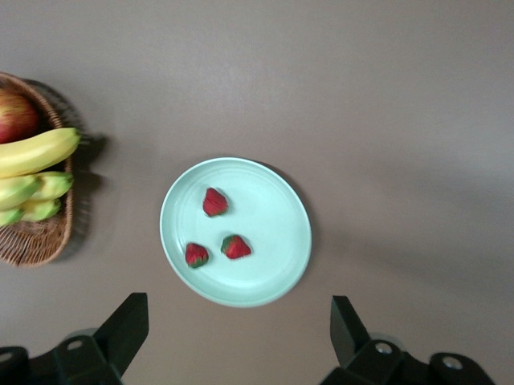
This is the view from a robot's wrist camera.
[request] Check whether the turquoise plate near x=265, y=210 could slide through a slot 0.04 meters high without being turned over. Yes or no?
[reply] yes
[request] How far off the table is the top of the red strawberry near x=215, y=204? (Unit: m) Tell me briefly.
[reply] It reaches 0.023 meters.
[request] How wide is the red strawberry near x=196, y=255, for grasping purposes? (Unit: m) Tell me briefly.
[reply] roughly 0.030 meters
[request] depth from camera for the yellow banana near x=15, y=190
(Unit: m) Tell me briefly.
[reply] It's 0.368 meters away.
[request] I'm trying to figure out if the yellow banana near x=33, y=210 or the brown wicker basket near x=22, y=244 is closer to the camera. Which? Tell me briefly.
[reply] The yellow banana is closer to the camera.
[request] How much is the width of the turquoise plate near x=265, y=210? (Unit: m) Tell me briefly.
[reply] roughly 0.198 meters
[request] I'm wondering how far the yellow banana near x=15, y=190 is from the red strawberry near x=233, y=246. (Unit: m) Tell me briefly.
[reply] About 0.269 meters apart.
